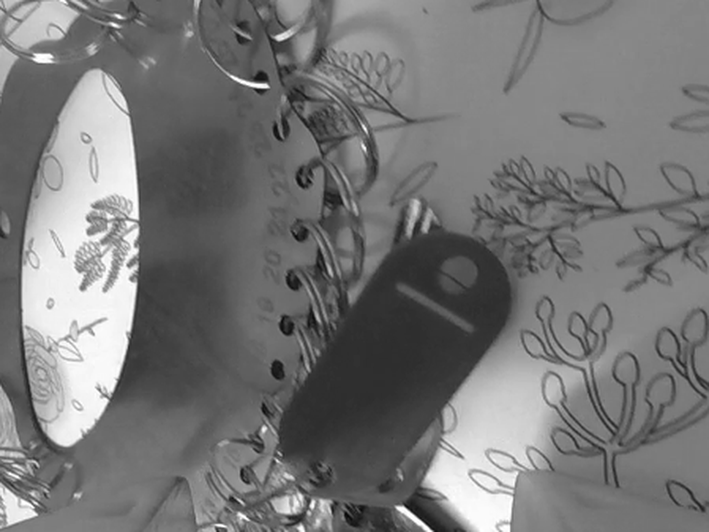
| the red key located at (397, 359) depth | 10 centimetres |
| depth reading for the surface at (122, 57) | 14 centimetres |
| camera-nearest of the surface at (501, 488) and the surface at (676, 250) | The surface at (676, 250) |
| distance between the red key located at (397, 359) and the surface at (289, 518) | 6 centimetres |
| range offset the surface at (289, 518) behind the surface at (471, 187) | 3 centimetres |
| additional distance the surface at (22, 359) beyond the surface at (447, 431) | 8 centimetres |
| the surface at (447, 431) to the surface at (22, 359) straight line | 14 centimetres |
